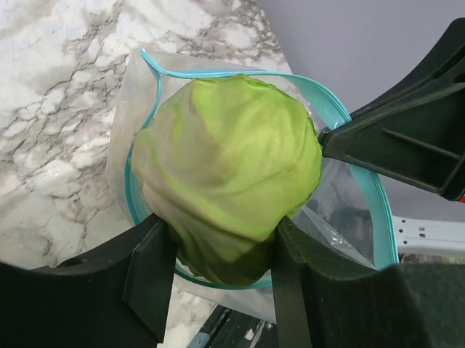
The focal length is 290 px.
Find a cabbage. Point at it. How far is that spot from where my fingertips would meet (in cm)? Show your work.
Where the fingertips would meet: pixel (222, 213), depth ≈ 14.9 cm
Cabbage: pixel (227, 159), depth ≈ 10.0 cm
Forward = object depth - fingertip depth = 10.0 - 14.9 = -4.9 cm
Right of the fingertips ≈ 0.4 cm
Down from the fingertips ≈ -2.5 cm
Total distance = √(forward² + right² + down²) = √((-4.9)² + 0.4² + (-2.5)²) = 5.5 cm
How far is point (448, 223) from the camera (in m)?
0.434
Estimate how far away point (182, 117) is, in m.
0.106
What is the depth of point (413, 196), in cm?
74.4
